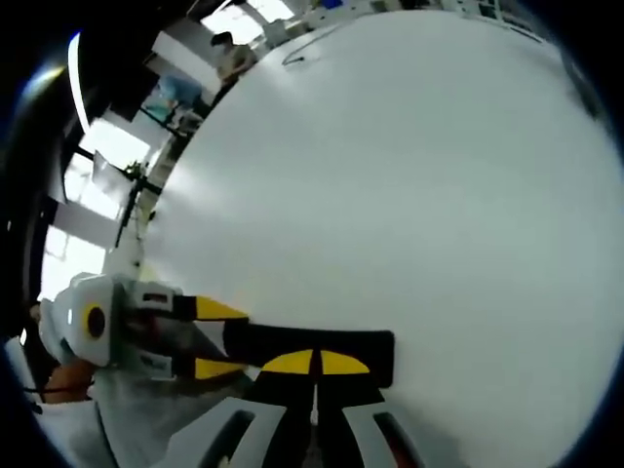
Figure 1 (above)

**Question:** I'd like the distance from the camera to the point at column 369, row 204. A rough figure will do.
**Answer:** 15 cm

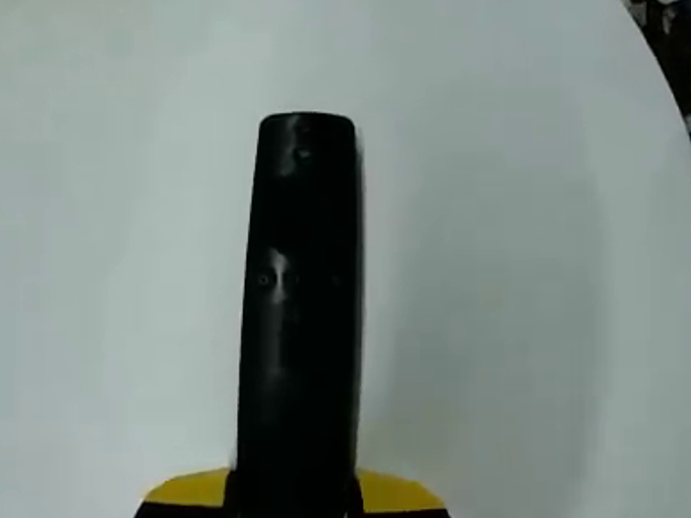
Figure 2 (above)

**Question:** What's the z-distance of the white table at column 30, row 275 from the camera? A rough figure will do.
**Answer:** 13 cm

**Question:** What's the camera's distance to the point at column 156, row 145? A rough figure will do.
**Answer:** 15 cm

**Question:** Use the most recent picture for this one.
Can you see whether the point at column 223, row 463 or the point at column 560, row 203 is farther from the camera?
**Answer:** The point at column 560, row 203

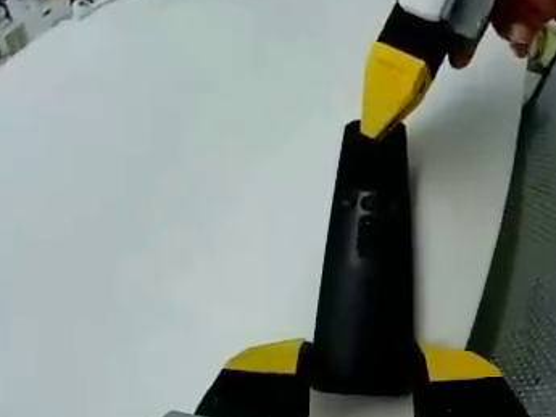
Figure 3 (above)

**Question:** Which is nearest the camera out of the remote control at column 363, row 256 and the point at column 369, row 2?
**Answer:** The remote control at column 363, row 256

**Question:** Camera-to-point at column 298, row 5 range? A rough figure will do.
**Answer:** 39 cm

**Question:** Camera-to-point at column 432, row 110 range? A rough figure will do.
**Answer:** 21 cm

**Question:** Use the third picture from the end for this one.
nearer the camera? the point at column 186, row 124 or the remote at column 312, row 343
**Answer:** The remote at column 312, row 343

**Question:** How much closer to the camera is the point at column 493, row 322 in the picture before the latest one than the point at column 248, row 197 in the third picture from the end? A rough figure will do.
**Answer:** 10 cm

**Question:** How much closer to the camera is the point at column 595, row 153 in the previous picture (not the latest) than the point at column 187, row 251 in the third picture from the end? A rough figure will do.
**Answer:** 12 cm

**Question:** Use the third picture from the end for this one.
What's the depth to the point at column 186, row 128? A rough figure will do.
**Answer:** 151 cm

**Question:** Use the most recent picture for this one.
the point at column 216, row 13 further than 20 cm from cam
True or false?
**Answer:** True

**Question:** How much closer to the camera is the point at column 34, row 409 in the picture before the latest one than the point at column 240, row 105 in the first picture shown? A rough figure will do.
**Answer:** 32 cm

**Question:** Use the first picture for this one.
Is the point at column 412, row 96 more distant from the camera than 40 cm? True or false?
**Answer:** False

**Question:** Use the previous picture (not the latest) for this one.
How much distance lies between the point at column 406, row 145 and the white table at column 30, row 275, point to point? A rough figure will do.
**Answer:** 18 cm

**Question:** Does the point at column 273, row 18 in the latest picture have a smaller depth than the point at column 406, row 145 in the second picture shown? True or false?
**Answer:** False

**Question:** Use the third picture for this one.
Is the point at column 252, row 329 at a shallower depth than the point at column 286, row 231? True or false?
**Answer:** True

